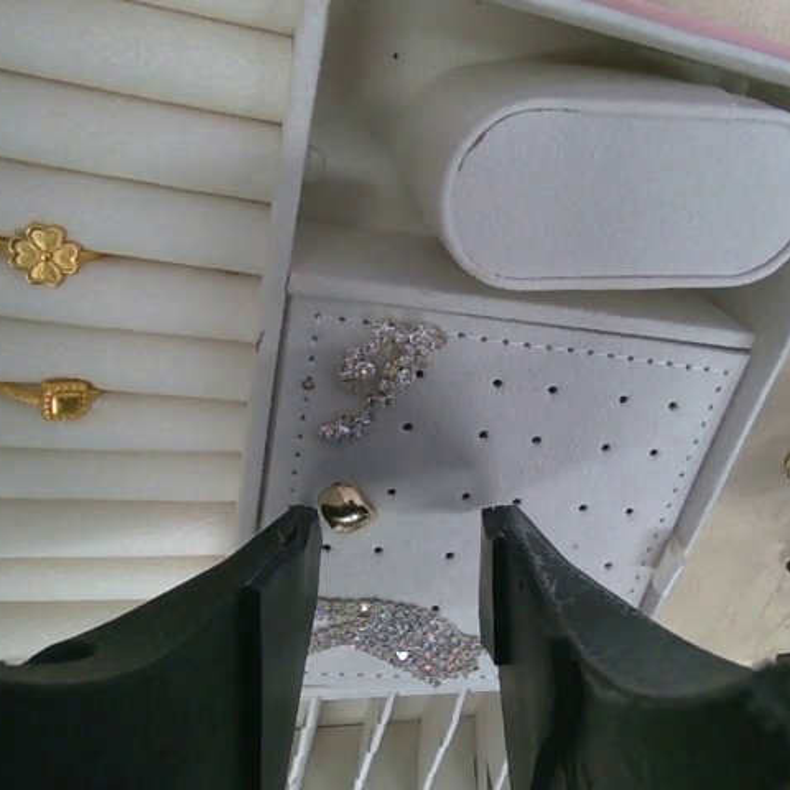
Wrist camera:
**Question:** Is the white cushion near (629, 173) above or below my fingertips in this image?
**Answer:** above

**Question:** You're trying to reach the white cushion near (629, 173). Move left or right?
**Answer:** right

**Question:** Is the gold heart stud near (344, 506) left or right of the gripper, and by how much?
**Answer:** left: 14 mm

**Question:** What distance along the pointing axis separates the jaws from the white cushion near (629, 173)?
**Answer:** approx. 25 mm

